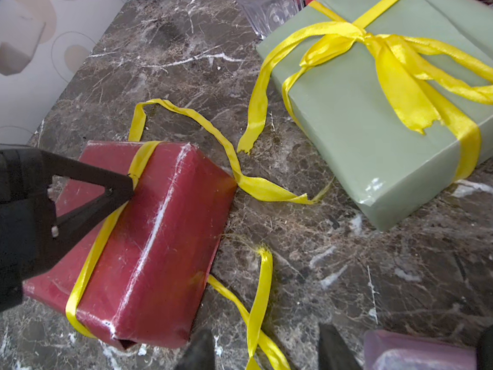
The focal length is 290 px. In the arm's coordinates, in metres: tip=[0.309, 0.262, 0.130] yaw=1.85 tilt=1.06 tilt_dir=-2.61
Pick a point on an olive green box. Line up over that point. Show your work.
Olive green box: at (393, 166)
Spot straight below the gripper: (338, 353)
Error right in the image ≈ 0.054 m
Error up in the image ≈ 0.084 m
Image right, in the arm's axes = (cos(yaw), sin(yaw)) = (cos(1.85), sin(1.85)) = (-0.276, 0.961)
Image up, in the arm's axes = (-sin(yaw), cos(yaw)) = (-0.961, -0.276)
Move = error right × image right + error up × image up = 0.054 × (-0.276, 0.961) + 0.084 × (-0.961, -0.276) = (-0.096, 0.029) m
New position = tip + move = (0.309, 0.262) + (-0.096, 0.029) = (0.213, 0.291) m
Distance to move = √((-0.096)² + 0.029²) = 0.100 m
Lined up before moving (within 0.02 m)? 0.100 ≥ 0.02, so no
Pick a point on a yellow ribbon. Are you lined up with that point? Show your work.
Yellow ribbon: at (419, 104)
Spot straight below the gripper: (338, 353)
Error right in the image ≈ 0.073 m
Error up in the image ≈ 0.111 m
Image right, in the arm's axes = (cos(yaw), sin(yaw)) = (cos(1.85), sin(1.85)) = (-0.276, 0.961)
Image up, in the arm's axes = (-sin(yaw), cos(yaw)) = (-0.961, -0.276)
Move = error right × image right + error up × image up = 0.073 × (-0.276, 0.961) + 0.111 × (-0.961, -0.276) = (-0.127, 0.040) m
New position = tip + move = (0.309, 0.262) + (-0.127, 0.040) = (0.182, 0.302) m
Distance to move = √((-0.127)² + 0.040²) = 0.133 m
Lined up (within 0.02 m)? 0.133 ≥ 0.02, so no
